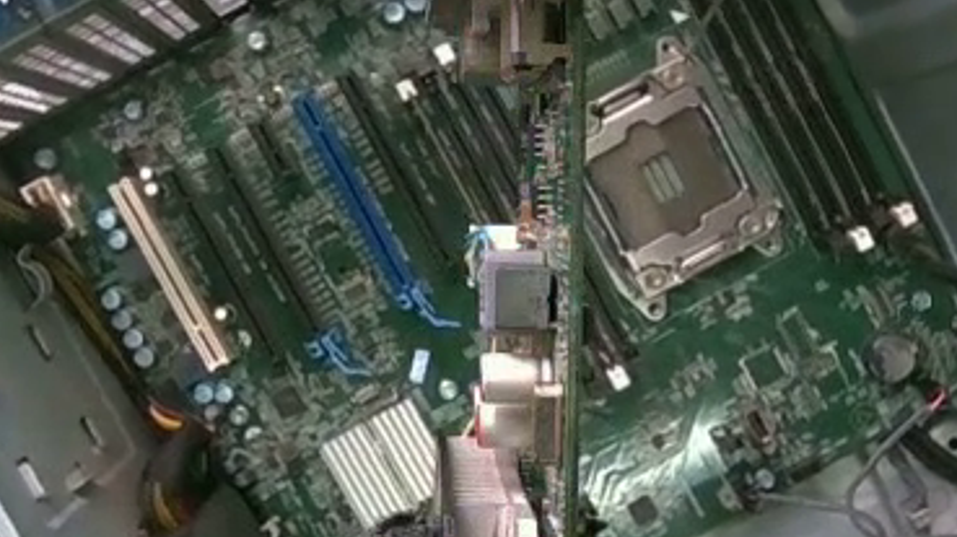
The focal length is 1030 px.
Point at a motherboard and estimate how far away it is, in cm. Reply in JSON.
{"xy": [273, 198], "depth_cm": 42.4}
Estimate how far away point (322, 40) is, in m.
0.42
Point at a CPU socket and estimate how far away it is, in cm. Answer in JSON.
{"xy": [678, 203], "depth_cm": 42.5}
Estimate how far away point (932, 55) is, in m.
0.36
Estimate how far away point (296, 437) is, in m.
0.43
